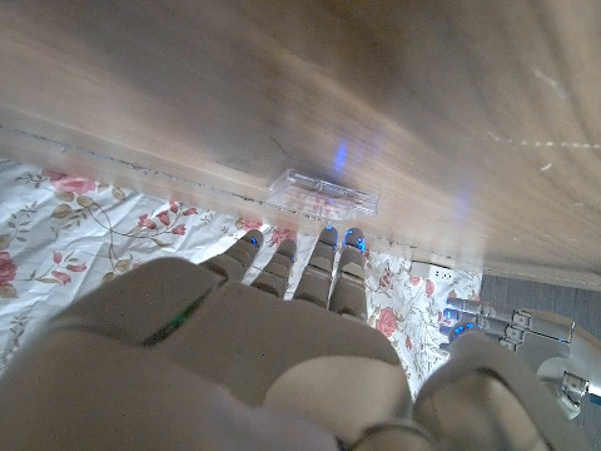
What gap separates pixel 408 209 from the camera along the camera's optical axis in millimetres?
220

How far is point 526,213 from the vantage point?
0.162 m

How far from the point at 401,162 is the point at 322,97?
0.184ft

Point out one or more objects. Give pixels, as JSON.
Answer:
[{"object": "clear palette", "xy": [322, 192]}]

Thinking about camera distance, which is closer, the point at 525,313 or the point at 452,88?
the point at 452,88

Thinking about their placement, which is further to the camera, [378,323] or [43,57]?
[378,323]

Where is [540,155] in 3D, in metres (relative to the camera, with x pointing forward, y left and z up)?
(0.095, -0.088, 0.024)

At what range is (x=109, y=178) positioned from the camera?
41.6cm

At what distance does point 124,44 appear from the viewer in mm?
94

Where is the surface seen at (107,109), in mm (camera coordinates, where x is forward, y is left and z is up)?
(154, 96, 53)

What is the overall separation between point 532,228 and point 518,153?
0.134 m

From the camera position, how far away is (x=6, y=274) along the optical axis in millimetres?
451

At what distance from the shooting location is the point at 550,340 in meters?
0.336

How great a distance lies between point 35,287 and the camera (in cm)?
46.5

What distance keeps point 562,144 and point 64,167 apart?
503 millimetres

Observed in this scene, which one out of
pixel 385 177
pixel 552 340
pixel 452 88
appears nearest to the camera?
pixel 452 88

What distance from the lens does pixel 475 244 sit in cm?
31.9

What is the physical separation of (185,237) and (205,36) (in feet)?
1.707
